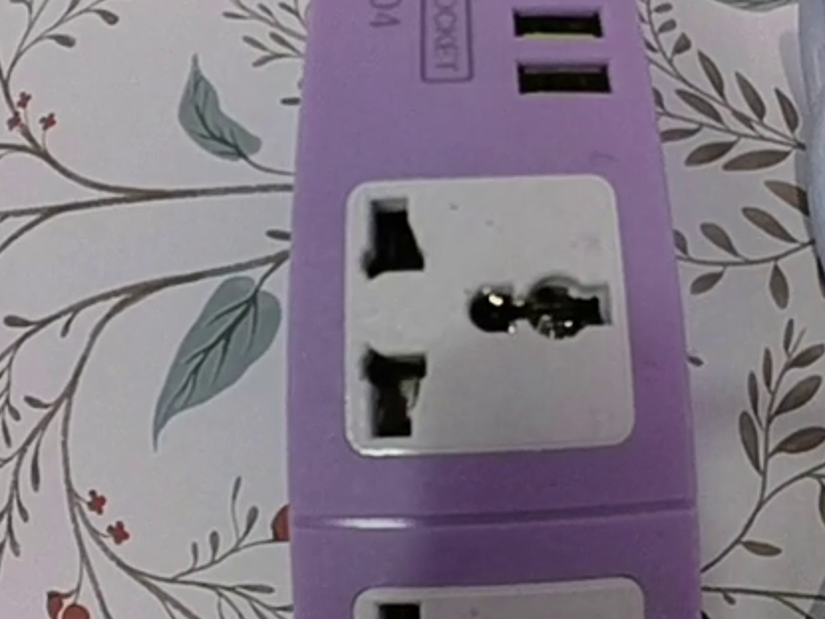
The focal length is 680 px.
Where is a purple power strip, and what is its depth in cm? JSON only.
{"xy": [428, 86], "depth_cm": 8.6}
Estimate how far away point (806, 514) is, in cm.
10.6
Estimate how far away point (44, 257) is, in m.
0.111
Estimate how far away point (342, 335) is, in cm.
7.8
